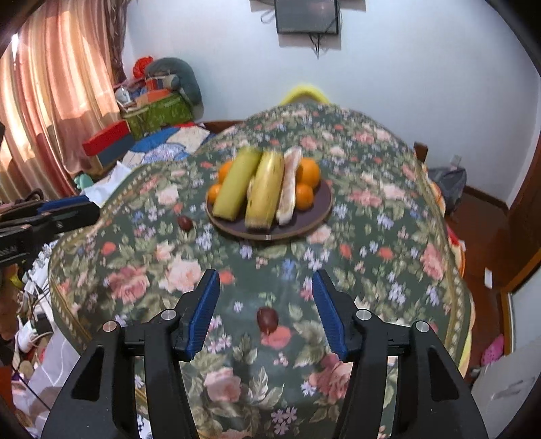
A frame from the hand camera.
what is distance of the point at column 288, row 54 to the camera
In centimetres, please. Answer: 107.3 centimetres, roughly.
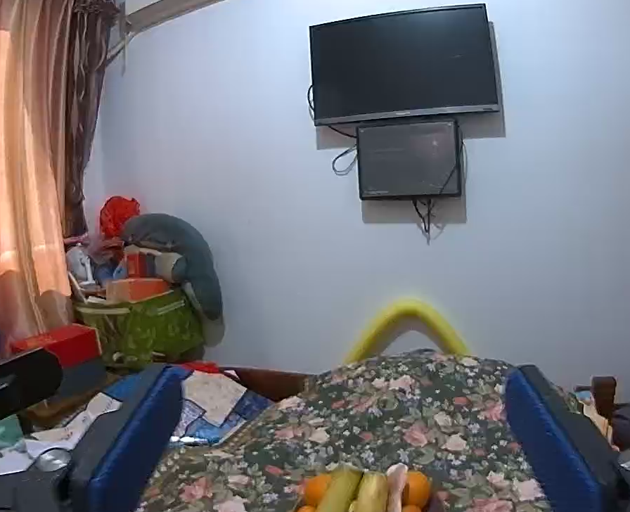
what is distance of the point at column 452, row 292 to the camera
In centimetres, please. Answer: 167.1 centimetres, roughly.
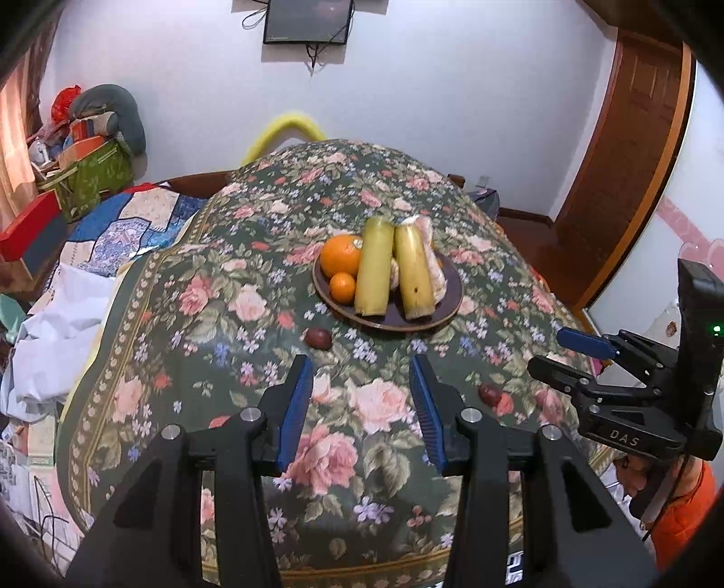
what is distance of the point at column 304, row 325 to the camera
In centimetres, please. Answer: 29.1 centimetres, roughly.
